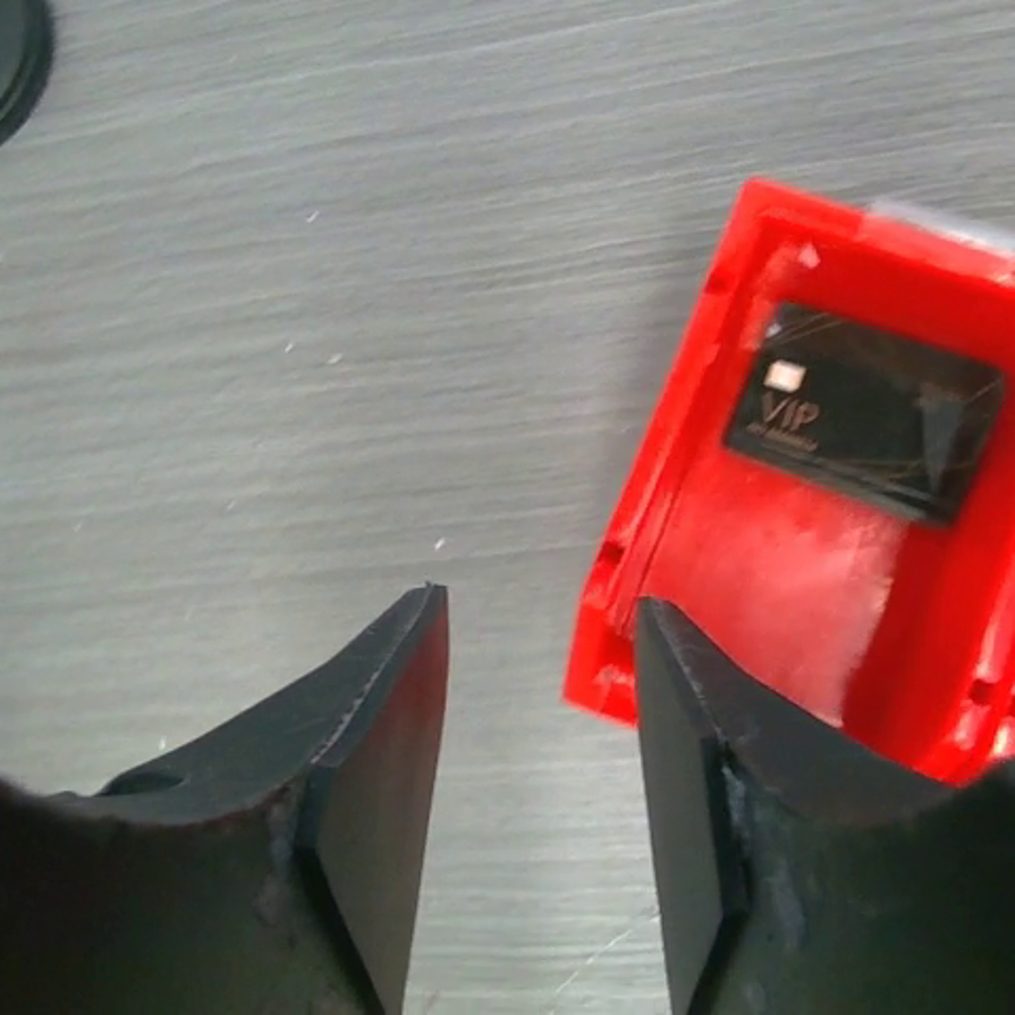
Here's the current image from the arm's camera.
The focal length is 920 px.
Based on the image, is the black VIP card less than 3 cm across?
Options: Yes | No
No
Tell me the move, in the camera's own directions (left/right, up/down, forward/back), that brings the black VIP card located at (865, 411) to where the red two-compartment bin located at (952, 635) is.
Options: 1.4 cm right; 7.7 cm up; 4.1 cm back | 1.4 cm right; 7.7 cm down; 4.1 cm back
1.4 cm right; 7.7 cm down; 4.1 cm back
